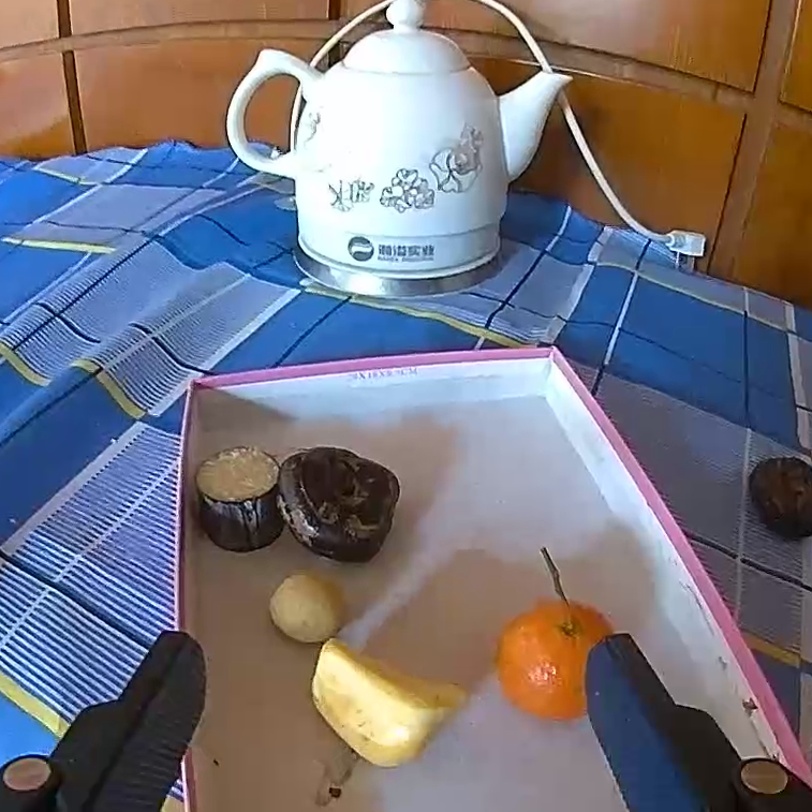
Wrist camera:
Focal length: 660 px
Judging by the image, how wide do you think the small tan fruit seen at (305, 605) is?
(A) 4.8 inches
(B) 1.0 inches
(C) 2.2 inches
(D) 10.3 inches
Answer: B
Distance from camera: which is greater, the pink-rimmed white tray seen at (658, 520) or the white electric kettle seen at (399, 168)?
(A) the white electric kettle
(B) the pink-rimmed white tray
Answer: A
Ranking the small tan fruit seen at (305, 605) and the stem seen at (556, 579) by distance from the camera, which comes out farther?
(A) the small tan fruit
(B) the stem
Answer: B
